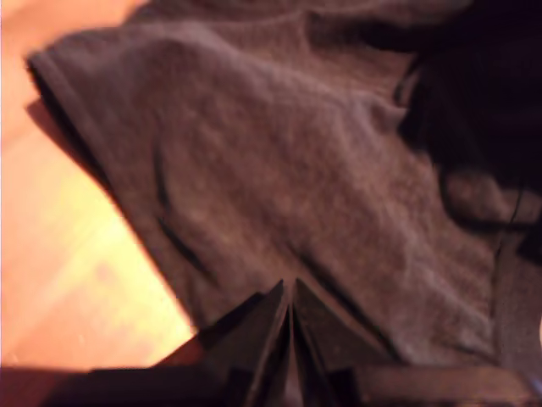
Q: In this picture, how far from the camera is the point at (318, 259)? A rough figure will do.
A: 173 millimeters
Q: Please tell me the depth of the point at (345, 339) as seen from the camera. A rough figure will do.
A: 89 millimeters
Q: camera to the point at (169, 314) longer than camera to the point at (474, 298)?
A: No
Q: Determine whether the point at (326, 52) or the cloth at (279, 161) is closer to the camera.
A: The cloth at (279, 161)
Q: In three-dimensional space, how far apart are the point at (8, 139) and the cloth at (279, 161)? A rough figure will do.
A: 112 millimeters
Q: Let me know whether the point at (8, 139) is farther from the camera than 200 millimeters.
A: No
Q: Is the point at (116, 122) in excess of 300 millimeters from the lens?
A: No
